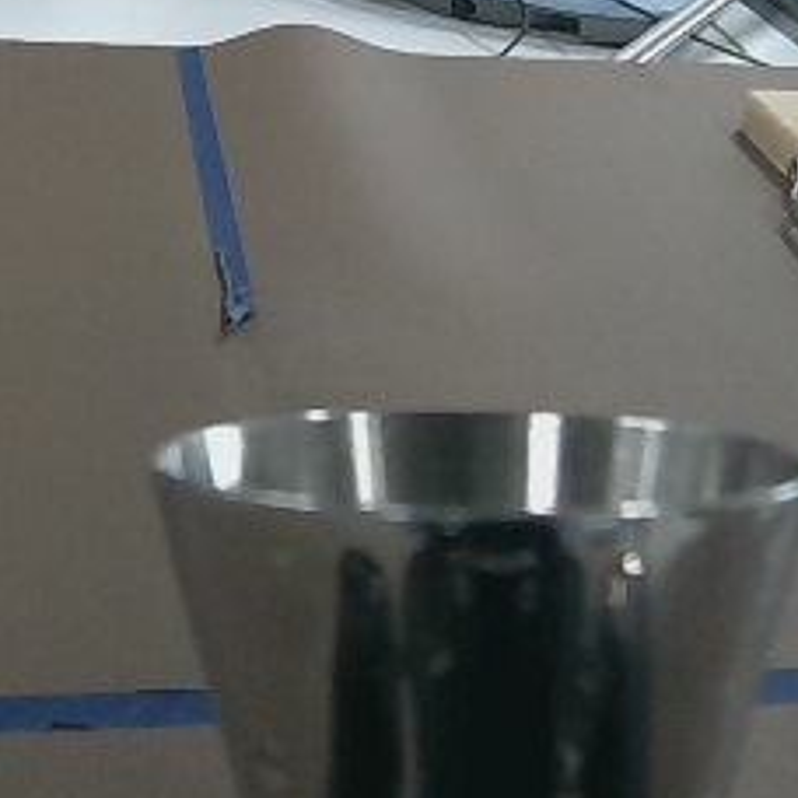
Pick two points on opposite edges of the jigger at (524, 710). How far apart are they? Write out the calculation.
Real size ≈ 6.3 cm
Edges: (218, 710), (747, 710)
Apparent size = 747 − 218 = 529 px
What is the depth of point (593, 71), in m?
0.698
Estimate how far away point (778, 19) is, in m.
1.149
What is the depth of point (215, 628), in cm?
19.0
